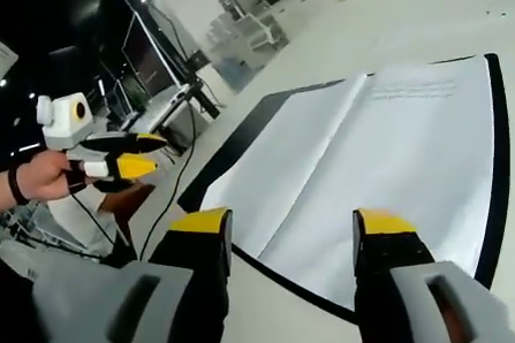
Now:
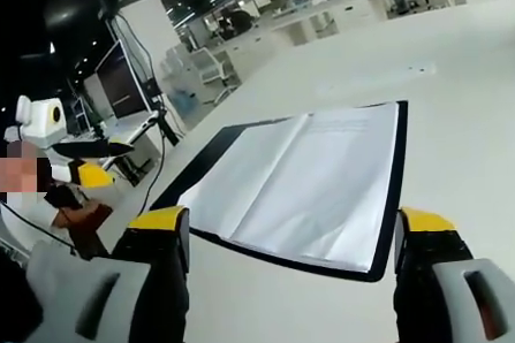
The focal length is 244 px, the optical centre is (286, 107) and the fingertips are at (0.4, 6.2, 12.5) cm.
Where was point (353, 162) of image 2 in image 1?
[440, 136]
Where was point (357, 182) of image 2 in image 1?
[450, 162]
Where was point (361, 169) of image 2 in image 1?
[453, 145]
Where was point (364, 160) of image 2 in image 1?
[456, 133]
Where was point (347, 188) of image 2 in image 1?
[437, 171]
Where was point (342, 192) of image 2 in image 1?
[431, 177]
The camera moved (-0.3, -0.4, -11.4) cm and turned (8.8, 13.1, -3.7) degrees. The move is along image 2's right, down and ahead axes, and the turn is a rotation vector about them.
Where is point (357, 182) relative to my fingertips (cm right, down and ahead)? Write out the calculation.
In image 1: (450, 162)
Lens distortion: too large to triangulate
Estimated depth ≈ 28.8 cm
Right of the camera ≈ 8.9 cm
Down from the camera ≈ 9.4 cm
From the fingertips = (right, down, depth) - fingertips = (8.9, 9.4, 28.8) - (0.4, 6.2, 12.5) = (8.5, 3.2, 16.3) cm
Between the fingers? no
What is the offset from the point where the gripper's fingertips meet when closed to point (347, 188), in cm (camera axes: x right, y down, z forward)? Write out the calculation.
In image 1: (437, 171)
Lens distortion: too large to triangulate
Estimated depth ≈ 28.6 cm
Right of the camera ≈ 7.6 cm
Down from the camera ≈ 10.0 cm
From the fingertips = (right, down, depth) - fingertips = (7.6, 10.0, 28.6) - (0.4, 6.2, 12.5) = (7.2, 3.8, 16.1) cm
Between the fingers? no
